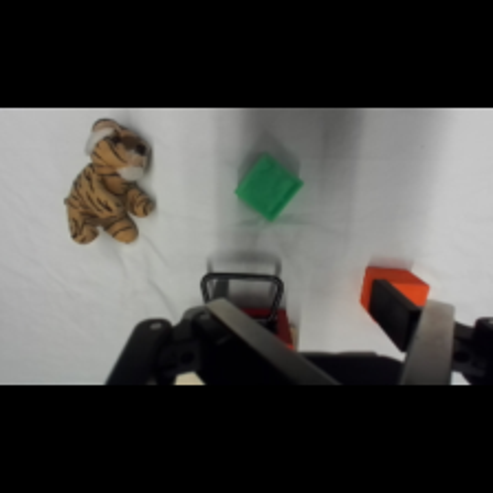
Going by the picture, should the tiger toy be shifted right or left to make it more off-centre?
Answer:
left
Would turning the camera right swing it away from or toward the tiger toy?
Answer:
away from
